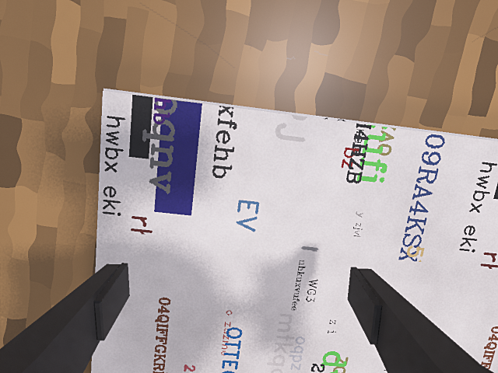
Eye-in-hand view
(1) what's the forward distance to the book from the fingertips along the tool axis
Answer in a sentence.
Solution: Measured along the approach axis, the fingertips are short of the book by 0.041 metres.
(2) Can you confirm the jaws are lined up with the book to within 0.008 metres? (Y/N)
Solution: N
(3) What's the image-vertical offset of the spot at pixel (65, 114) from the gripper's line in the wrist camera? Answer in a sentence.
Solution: Viewed through the wrist-mounted camera, the spot at pixel (65, 114) is displaced vertically from the gripper's boresight by 0.054 metres up.
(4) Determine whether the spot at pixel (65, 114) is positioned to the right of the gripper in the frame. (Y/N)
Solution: N
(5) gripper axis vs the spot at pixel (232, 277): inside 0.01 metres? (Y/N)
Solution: N
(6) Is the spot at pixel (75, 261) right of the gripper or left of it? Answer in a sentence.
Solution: Relative to the end effector, the spot at pixel (75, 261) falls on the left.
